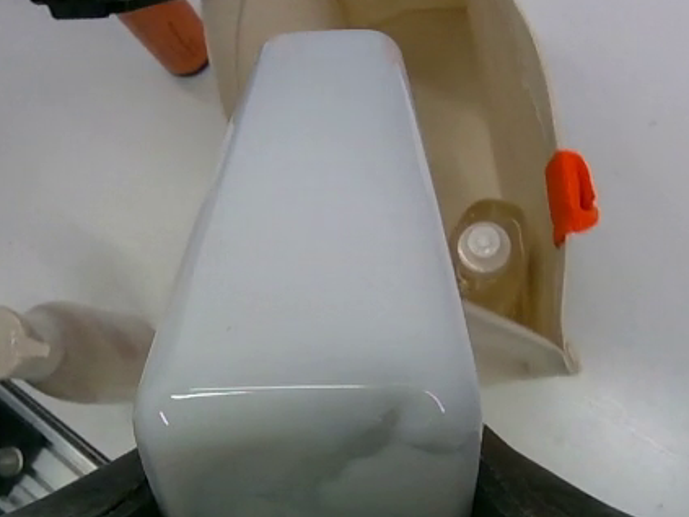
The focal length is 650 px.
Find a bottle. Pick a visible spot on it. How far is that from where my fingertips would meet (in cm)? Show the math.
Where the fingertips would meet: pixel (330, 406), depth: about 14.9 cm
Bottle: pixel (77, 351), depth: about 44.6 cm
Forward = object depth - fingertip depth = 44.6 - 14.9 = 29.7 cm
Right of the fingertips: about -18.7 cm
Down from the fingertips: about 0.1 cm
Distance = sqrt(forward^2 + right^2 + down^2) = sqrt(29.7^2 + (-18.7)^2 + 0.1^2) = 35.1 cm
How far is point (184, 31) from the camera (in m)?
0.55
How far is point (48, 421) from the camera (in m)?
0.59
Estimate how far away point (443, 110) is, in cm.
55.3
